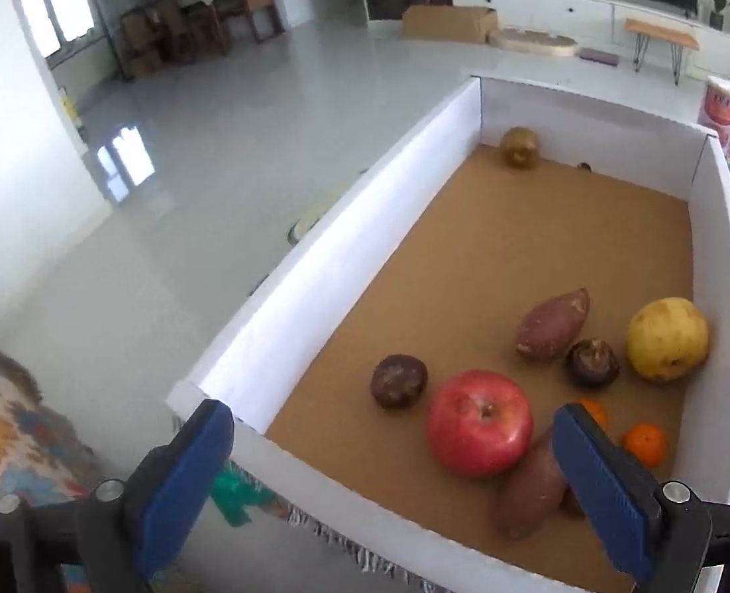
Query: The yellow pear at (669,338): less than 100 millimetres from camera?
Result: No
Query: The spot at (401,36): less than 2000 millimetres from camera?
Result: No
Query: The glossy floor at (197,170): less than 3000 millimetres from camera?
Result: Yes
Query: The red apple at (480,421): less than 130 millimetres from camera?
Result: No
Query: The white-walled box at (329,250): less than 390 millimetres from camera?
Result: Yes
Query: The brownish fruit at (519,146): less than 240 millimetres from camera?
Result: No
